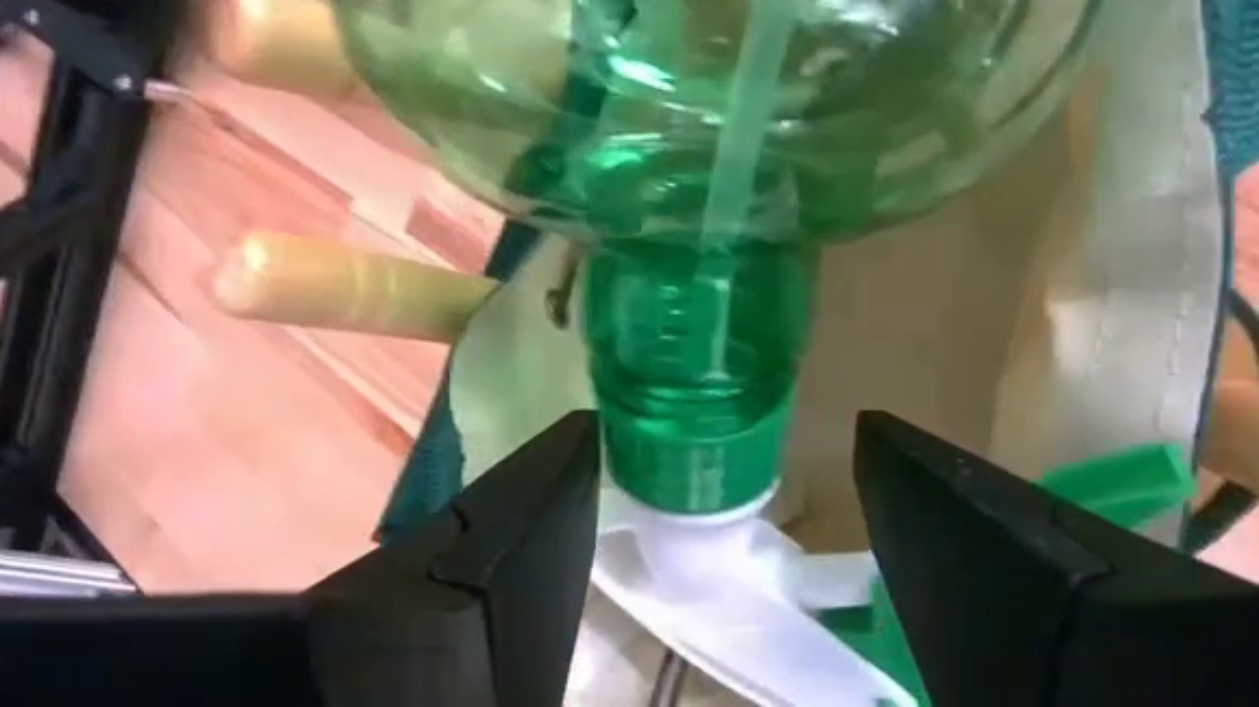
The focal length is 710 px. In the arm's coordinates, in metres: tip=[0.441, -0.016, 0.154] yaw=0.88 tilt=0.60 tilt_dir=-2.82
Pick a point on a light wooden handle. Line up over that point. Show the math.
Light wooden handle: at (293, 280)
Spot straight below the gripper: (738, 433)
Gap right in the picture: about -0.077 m
Gap up in the picture: about 0.024 m
Picture right, in the arm's axes = (cos(yaw), sin(yaw)) = (cos(0.88), sin(0.88)) = (0.637, 0.771)
Picture up, in the arm's axes = (-sin(yaw), cos(yaw)) = (-0.771, 0.637)
Move = gap right * picture right + gap up * picture up = -0.077 * (0.637, 0.771) + 0.024 * (-0.771, 0.637) = (-0.068, -0.044) m
Goal = tip + move = (0.441, -0.016) + (-0.068, -0.044) = (0.373, -0.060) m
Length of the move = sqrt((-0.068)^2 + (-0.044)^2) = 0.081 m
Lined up already (within 0.02 m)? 0.081 >= 0.02, so no
